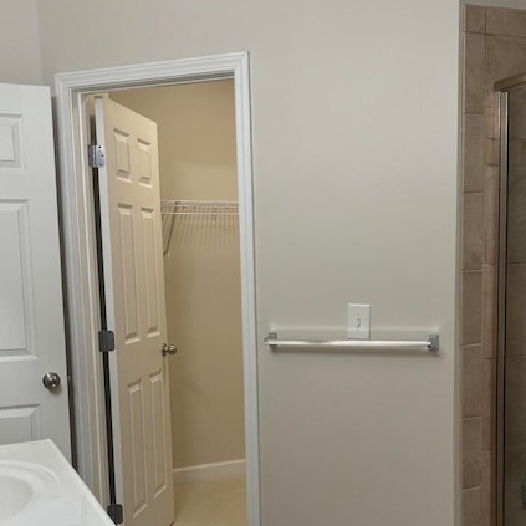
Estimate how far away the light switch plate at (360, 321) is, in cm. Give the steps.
Opposite edges: (358, 303), (358, 339)
Physical size ≈ 12.5 cm
Size in the image = 339 - 303 = 36 px
Focal length ≈ 780 px
Depth = focal length · physical size / size in the image = 780 · 12.5 / 36 = 270.8 cm
